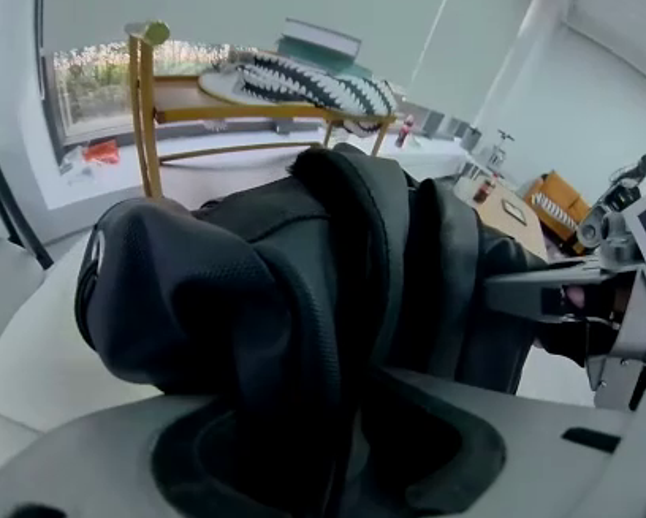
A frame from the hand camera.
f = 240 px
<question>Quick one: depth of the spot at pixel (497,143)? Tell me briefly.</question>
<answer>From where the picture was taken, the spot at pixel (497,143) is about 184.4 cm away.</answer>
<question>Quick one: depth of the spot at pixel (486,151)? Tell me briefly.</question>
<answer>From where the picture was taken, the spot at pixel (486,151) is about 194.4 cm away.</answer>
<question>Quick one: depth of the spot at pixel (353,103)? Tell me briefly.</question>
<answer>From where the picture was taken, the spot at pixel (353,103) is about 45.5 cm away.</answer>
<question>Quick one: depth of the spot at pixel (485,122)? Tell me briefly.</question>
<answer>From where the picture was taken, the spot at pixel (485,122) is about 186.6 cm away.</answer>
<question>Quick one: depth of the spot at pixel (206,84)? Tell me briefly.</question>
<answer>From where the picture was taken, the spot at pixel (206,84) is about 40.0 cm away.</answer>
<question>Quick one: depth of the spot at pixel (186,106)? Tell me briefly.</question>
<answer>From where the picture was taken, the spot at pixel (186,106) is about 32.7 cm away.</answer>
